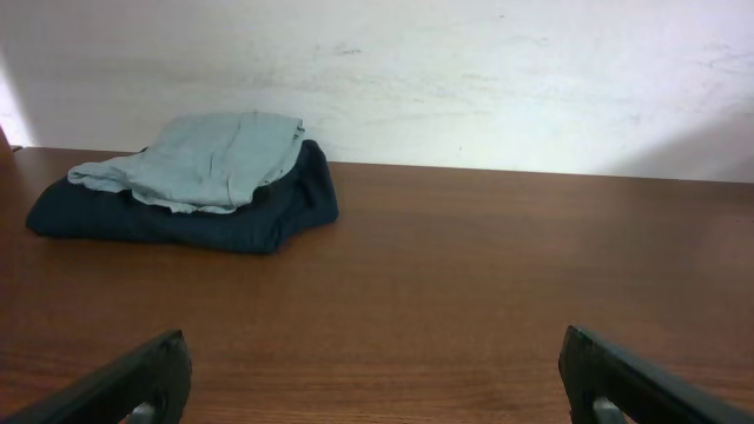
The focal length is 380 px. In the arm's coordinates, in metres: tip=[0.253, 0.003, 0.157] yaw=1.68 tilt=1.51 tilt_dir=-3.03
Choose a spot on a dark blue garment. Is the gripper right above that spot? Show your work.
Dark blue garment: pixel (77, 212)
Where the gripper would land: below the image
Gap right in the image: about -0.307 m
Gap up in the image: about 0.275 m
Image right, in the arm's axes = (cos(yaw), sin(yaw)) = (cos(1.68), sin(1.68)) = (-0.109, 0.994)
Image up, in the arm's axes = (-sin(yaw), cos(yaw)) = (-0.994, -0.109)
Move = gap right * image right + gap up * image up = -0.307 * (-0.109, 0.994) + 0.275 * (-0.994, -0.109) = (-0.240, -0.335) m
New position = tip + move = (0.253, 0.003) + (-0.240, -0.335) = (0.013, -0.332) m
Length of the move = sqrt((-0.240)^2 + (-0.335)^2) = 0.412 m
Lined up (within 0.02 m)? 0.412 >= 0.02, so no
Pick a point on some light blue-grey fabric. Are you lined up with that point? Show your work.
Light blue-grey fabric: pixel (220, 153)
Where the gripper would land: below the image
Gap right in the image: about -0.175 m
Gap up in the image: about 0.343 m
Image right, in the arm's axes = (cos(yaw), sin(yaw)) = (cos(1.68), sin(1.68)) = (-0.109, 0.994)
Image up, in the arm's axes = (-sin(yaw), cos(yaw)) = (-0.994, -0.109)
Move = gap right * image right + gap up * image up = -0.175 * (-0.109, 0.994) + 0.343 * (-0.994, -0.109) = (-0.322, -0.211) m
New position = tip + move = (0.253, 0.003) + (-0.322, -0.211) = (-0.069, -0.208) m
Length of the move = sqrt((-0.322)^2 + (-0.211)^2) = 0.385 m
Lined up (within 0.02 m)? 0.385 >= 0.02, so no
